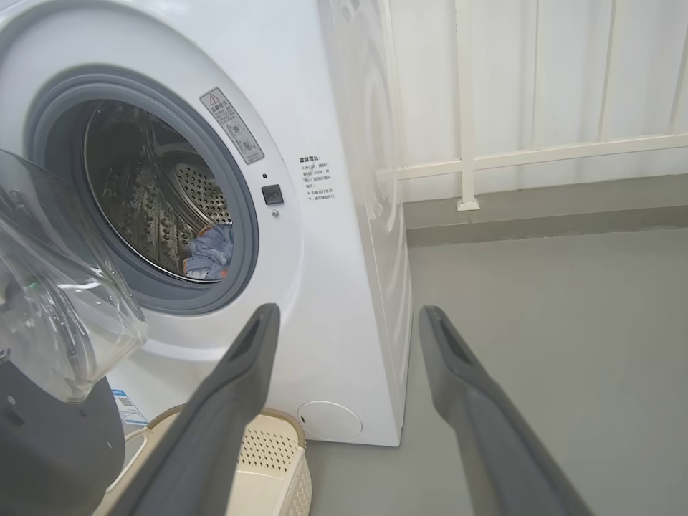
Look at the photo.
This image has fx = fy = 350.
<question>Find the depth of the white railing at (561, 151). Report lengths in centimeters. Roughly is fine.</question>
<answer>116 cm</answer>
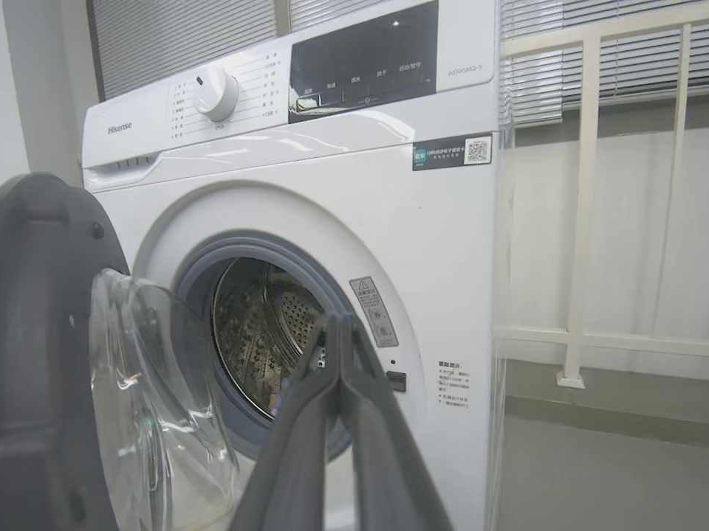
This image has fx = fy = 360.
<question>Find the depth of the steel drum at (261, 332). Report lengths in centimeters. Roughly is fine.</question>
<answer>85 cm</answer>
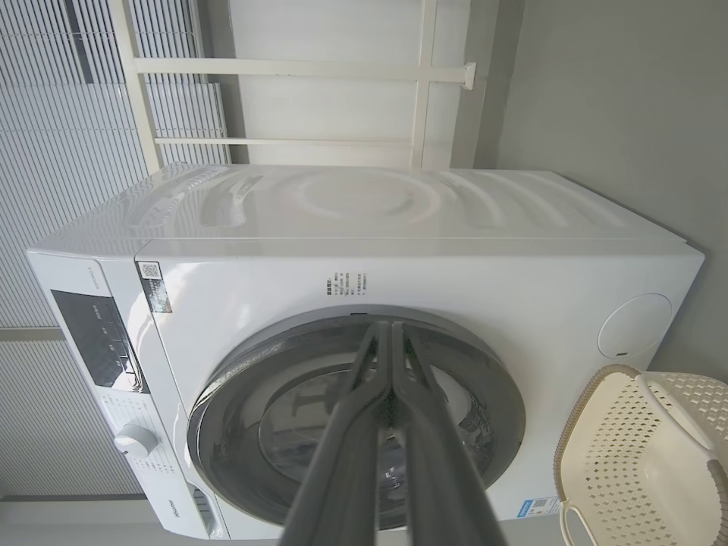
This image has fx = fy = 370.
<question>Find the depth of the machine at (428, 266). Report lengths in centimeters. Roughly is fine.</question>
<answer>44 cm</answer>
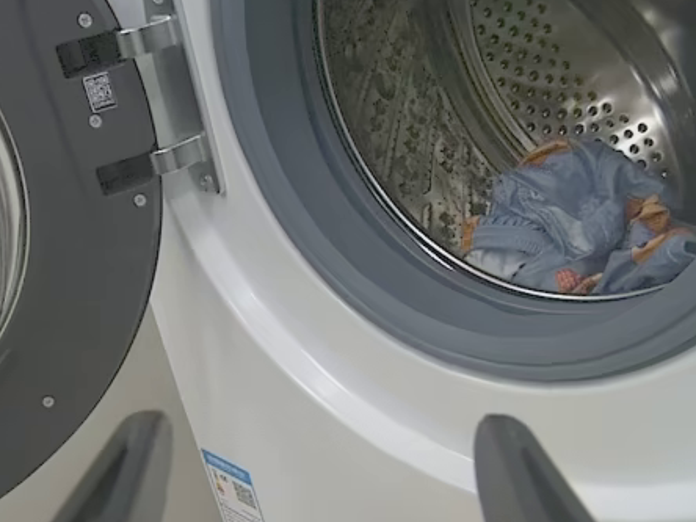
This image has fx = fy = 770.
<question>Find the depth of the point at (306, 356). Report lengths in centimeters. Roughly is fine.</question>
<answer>55 cm</answer>
